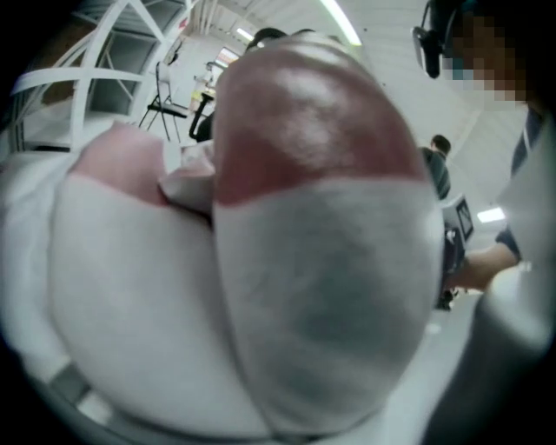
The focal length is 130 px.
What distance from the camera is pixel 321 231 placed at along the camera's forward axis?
0.192 feet

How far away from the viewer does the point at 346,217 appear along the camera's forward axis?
57 mm

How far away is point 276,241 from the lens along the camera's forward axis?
0.202 ft

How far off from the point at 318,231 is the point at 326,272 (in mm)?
20

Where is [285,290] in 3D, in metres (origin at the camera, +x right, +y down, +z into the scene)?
(0.003, 0.034, 0.060)

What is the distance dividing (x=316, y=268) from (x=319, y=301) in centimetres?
1.7

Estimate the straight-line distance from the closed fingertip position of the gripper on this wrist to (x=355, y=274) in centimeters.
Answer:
6.9

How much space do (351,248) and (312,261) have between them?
0.064ft

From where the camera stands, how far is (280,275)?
0.061 m

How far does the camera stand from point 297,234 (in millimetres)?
60

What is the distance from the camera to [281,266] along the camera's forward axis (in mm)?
61

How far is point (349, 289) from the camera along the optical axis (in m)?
0.055

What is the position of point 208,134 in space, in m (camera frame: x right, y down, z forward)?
(-0.320, -0.399, 0.481)

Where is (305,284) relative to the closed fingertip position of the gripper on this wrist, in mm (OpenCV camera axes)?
(5, -24, -51)

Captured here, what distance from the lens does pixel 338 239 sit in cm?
5.7

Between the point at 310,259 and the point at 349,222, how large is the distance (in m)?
0.025

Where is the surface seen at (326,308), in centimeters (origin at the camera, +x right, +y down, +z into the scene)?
(2.4, 4.3, 5.7)

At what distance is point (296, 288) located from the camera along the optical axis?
0.195 ft

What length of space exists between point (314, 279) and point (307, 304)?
14 millimetres
